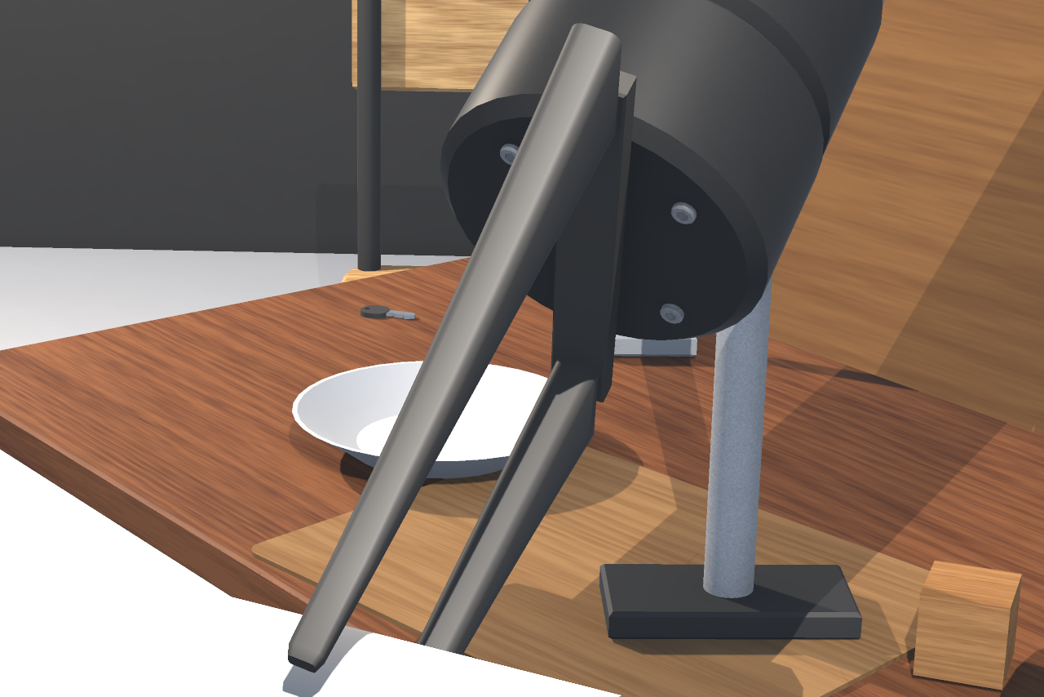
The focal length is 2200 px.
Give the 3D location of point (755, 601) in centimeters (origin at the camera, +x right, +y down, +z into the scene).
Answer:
(11.7, 12.7, 110.3)

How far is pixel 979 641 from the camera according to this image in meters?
1.046

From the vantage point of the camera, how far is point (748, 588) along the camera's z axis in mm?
1109

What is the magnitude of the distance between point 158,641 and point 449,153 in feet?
0.433

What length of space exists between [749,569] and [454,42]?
1544mm

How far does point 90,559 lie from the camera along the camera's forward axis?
2943 mm

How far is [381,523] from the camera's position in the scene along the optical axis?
1.181 feet

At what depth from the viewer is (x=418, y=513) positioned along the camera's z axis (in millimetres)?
1240

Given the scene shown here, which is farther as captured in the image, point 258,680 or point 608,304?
point 608,304

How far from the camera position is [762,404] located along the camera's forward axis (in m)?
1.080

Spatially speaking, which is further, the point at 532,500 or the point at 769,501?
the point at 769,501

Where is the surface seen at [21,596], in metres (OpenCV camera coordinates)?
(-0.643, 0.318, 2.829)

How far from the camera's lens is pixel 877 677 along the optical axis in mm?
1065

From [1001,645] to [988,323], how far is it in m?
0.594

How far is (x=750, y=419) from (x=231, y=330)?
578mm

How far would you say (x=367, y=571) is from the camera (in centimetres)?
35.7

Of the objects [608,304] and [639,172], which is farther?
[608,304]
